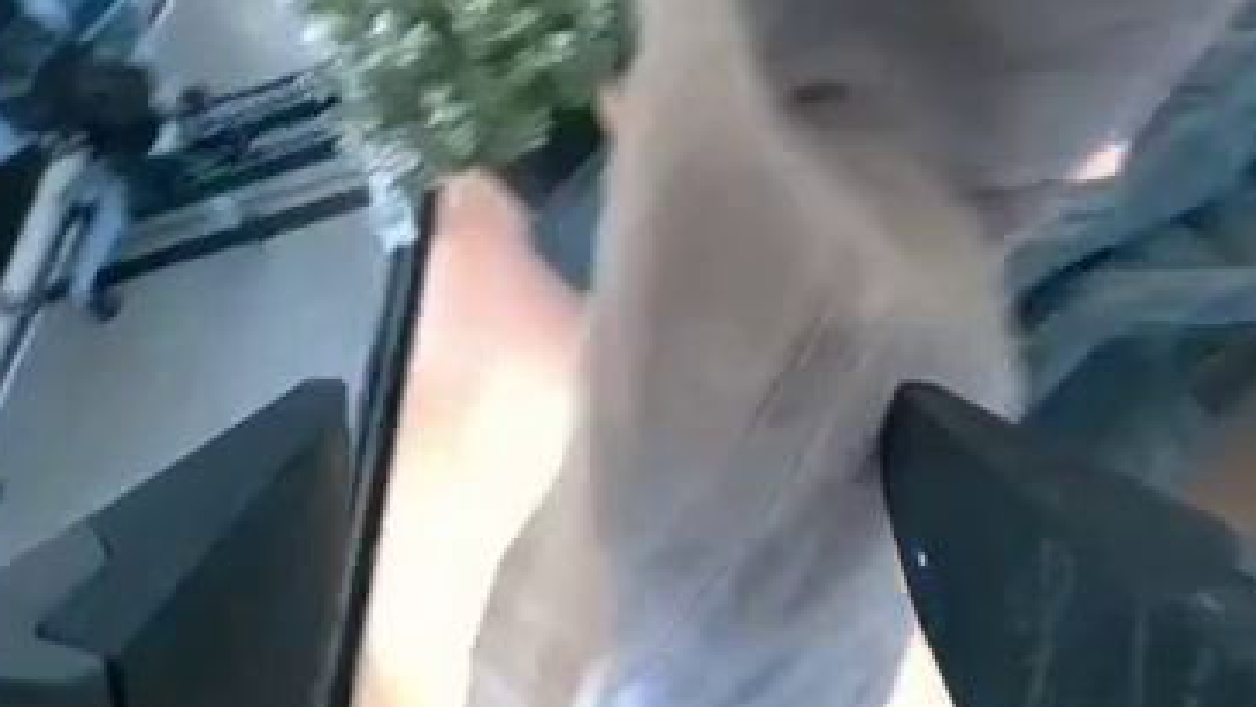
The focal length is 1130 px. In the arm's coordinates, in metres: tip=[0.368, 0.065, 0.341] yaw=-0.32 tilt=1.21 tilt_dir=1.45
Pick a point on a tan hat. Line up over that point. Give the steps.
Tan hat: at (822, 246)
Spot straight below the gripper: (716, 597)
Error right in the image ≈ 0.024 m
Error up in the image ≈ 0.015 m
Image right, in the arm's axes = (cos(yaw), sin(yaw)) = (cos(-0.32), sin(-0.32)) = (0.949, -0.315)
Image up, in the arm's axes = (-sin(yaw), cos(yaw)) = (0.315, 0.949)
Move = error right × image right + error up × image up = 0.024 × (0.949, -0.315) + 0.015 × (0.315, 0.949) = (0.028, 0.007) m
Goal = tip + move = (0.368, 0.065) + (0.028, 0.007) = (0.396, 0.072) m
Distance to move = √(0.028² + 0.007²) = 0.029 m
Lined up before moving (within 0.02 m)? 0.029 ≥ 0.02, so no
